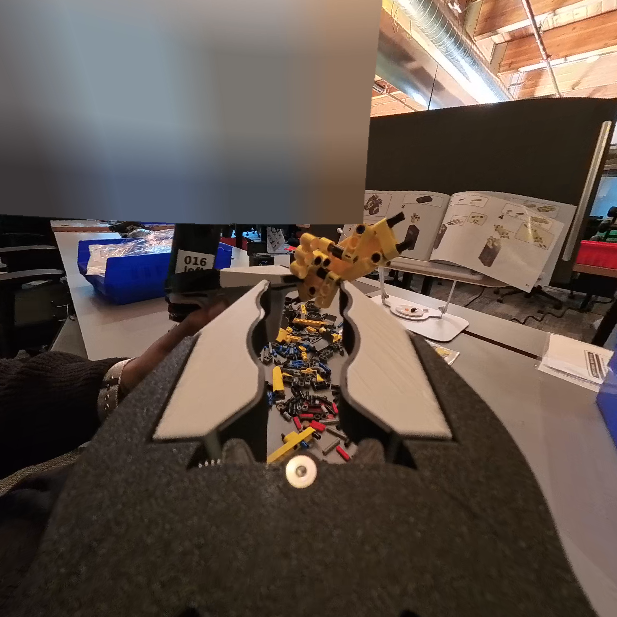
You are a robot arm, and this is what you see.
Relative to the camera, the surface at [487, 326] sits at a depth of 57.6 centimeters.
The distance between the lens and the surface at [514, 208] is 40.3 centimeters.
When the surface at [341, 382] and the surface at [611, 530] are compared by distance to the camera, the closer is the surface at [341, 382].
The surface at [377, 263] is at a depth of 14.3 centimeters.
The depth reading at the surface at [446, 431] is 6.4 centimeters.
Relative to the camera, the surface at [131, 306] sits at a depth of 54.0 centimeters.
